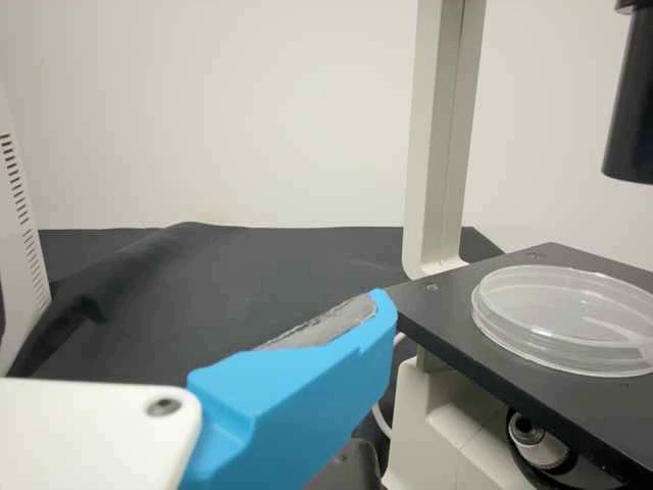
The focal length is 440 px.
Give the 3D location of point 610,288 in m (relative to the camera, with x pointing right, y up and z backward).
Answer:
(0.148, -0.022, -0.230)

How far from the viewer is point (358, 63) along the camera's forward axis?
0.737m

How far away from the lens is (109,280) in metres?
0.588

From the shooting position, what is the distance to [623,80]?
196 mm

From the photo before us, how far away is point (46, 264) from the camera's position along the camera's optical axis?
0.753m

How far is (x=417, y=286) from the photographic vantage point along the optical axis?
265mm

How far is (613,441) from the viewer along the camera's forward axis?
15.0 cm

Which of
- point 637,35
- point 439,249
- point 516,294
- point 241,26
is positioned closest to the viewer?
point 637,35

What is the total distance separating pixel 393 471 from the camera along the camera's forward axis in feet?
1.018

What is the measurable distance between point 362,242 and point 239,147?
28.8 cm

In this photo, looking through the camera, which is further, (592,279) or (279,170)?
(279,170)

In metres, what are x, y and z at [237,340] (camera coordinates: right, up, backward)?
(-0.096, -0.107, -0.500)

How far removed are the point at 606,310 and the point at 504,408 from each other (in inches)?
3.51

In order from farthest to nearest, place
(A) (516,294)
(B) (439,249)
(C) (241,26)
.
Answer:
(C) (241,26)
(B) (439,249)
(A) (516,294)

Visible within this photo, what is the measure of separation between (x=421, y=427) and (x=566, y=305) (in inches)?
4.63

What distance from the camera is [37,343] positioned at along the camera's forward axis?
1.573 ft

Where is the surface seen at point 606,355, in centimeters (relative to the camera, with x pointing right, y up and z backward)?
(12.0, -4.7, -19.0)

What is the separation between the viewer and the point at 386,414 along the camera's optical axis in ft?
1.190

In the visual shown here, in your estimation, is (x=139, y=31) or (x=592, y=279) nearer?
(x=592, y=279)

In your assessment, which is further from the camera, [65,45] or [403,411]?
[65,45]

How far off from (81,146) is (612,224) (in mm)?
969

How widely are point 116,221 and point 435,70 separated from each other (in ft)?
2.566

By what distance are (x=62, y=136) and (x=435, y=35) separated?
780mm
